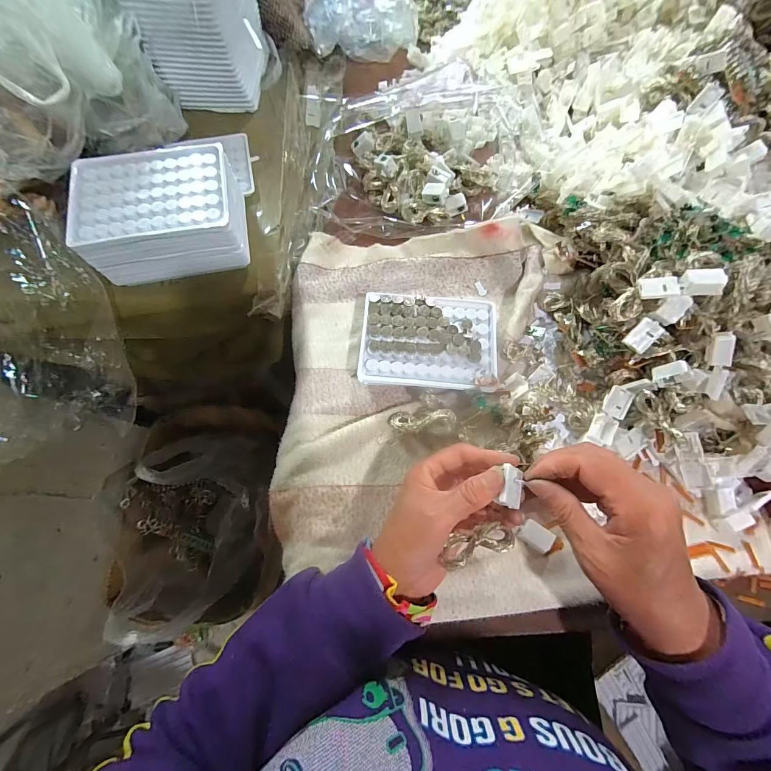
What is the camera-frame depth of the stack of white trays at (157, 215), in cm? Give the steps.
Edges: (66, 216), (246, 216)
True span across the view ≈ 17.1 cm
Span in the image = 246 − 66 = 180 px
Focal length ≈ 350 px
Depth = focal length × true span / span in the image = 350 × 17.1 / 180 = 33.3 cm
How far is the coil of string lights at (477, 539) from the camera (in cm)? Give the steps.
Edges: (441, 556), (513, 529)
True span across the view ≈ 5.7 cm
Span in the image = √((513 − 441)² + (556 − 529)²) = 77 px
Depth = focal length × true span / span in the image = 350 × 5.7 / 77 = 25.9 cm
